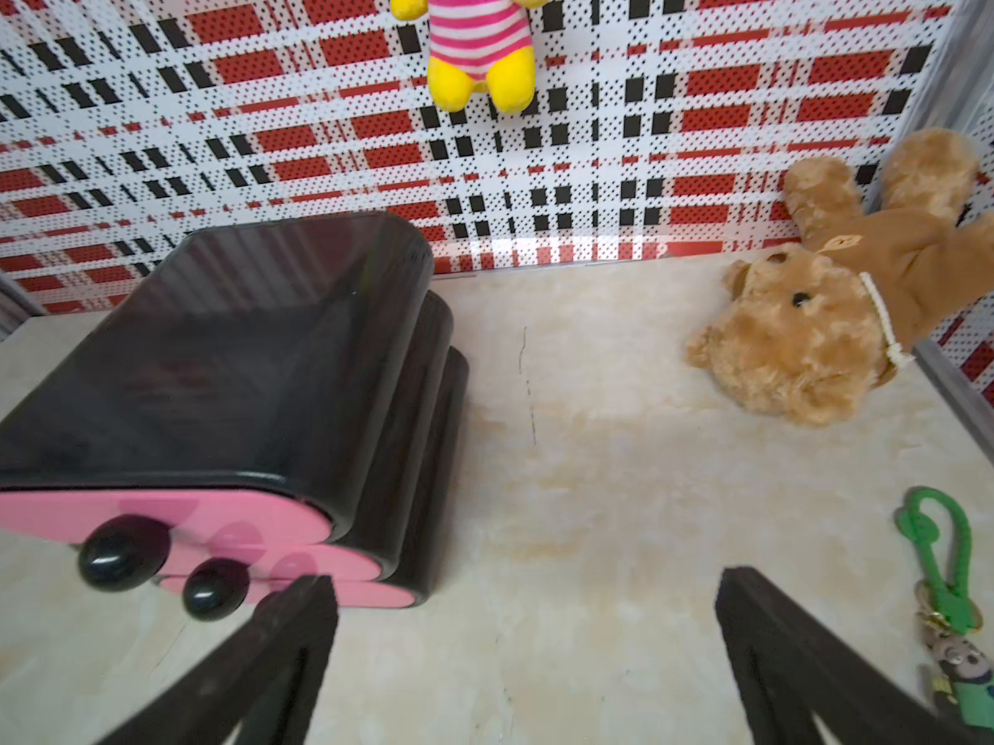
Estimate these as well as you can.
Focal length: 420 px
Quick check: fingertips to the black knob at <126, 549>, along the approach axis, how far?
A) 0.30 m
B) 0.14 m
C) 0.03 m
D) 0.06 m
D

How far left/right must the TCP travel to sit in line with the black knob at <126, 549>?
A) right by 0.17 m
B) left by 0.17 m
B

